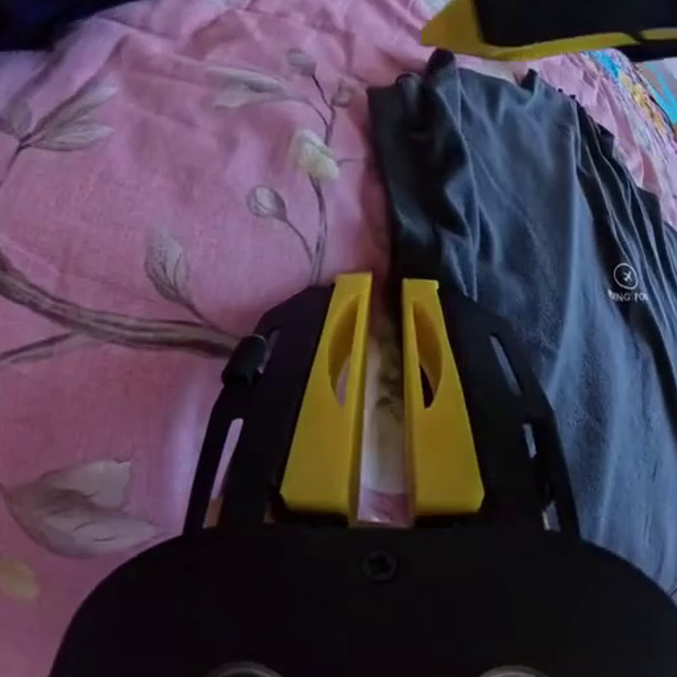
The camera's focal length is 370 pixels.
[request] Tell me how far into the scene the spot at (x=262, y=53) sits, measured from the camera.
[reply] 22.2 centimetres
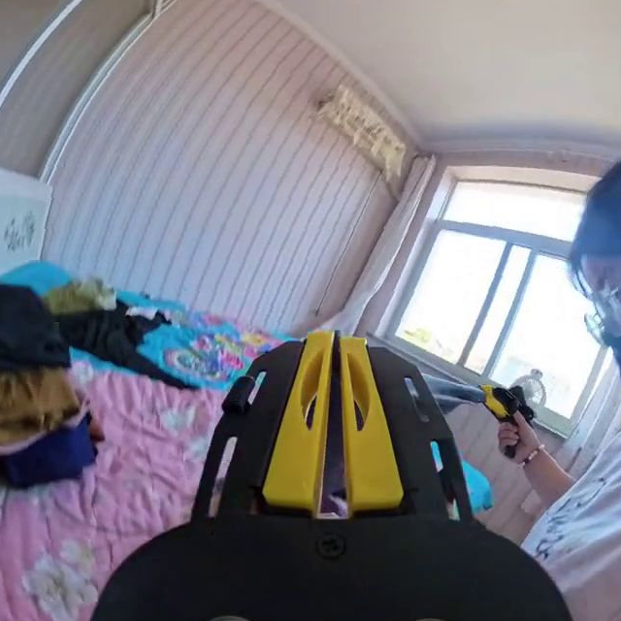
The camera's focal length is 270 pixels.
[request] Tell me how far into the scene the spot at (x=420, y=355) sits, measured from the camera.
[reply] 286.7 centimetres
